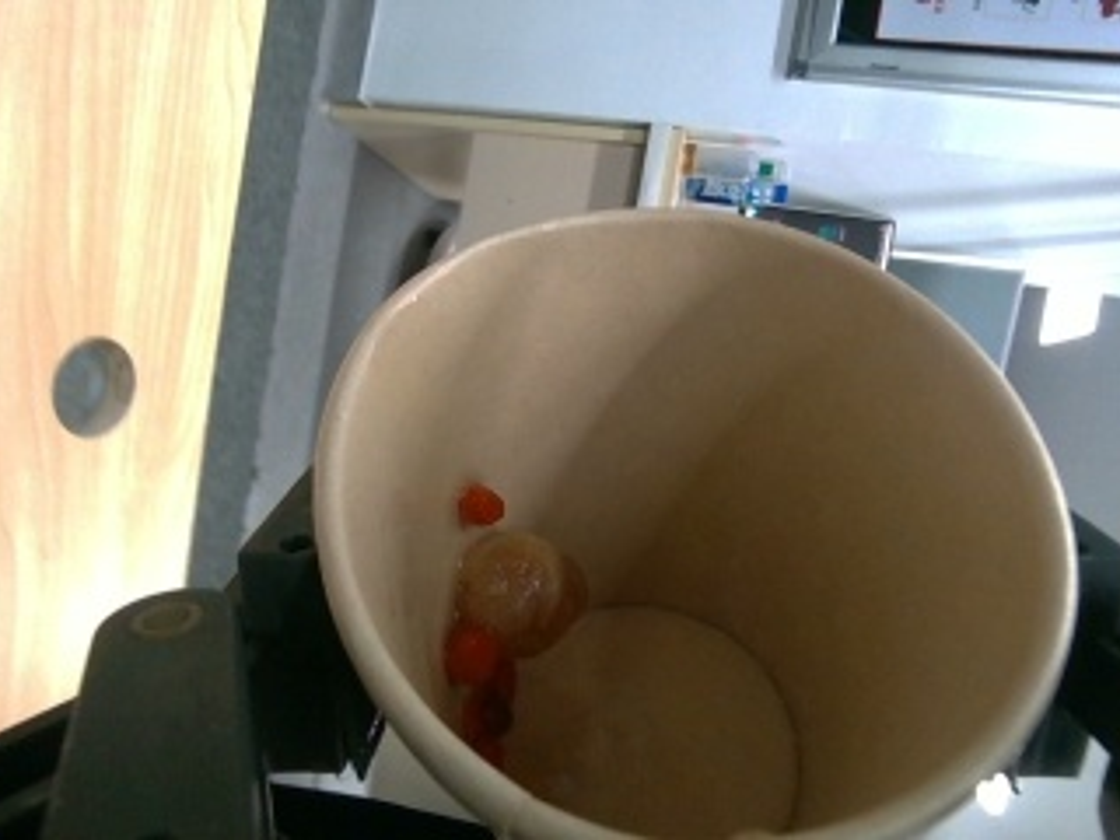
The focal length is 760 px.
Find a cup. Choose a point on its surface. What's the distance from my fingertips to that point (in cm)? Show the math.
Where the fingertips would meet: at (635, 464), depth ≈ 11.2 cm
Cup: at (817, 435), depth ≈ 10.5 cm
Forward = object depth − fingertip depth = 10.5 − 11.2 = -0.7 cm
Right of the fingertips ≈ 2.5 cm
Down from the fingertips ≈ -0.4 cm
Total distance = √(forward² + right² + down²) = √((-0.7)² + 2.5² + (-0.4)²) = 2.6 cm
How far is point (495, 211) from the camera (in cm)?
151.2
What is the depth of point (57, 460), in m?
0.357
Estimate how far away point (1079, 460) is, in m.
2.182
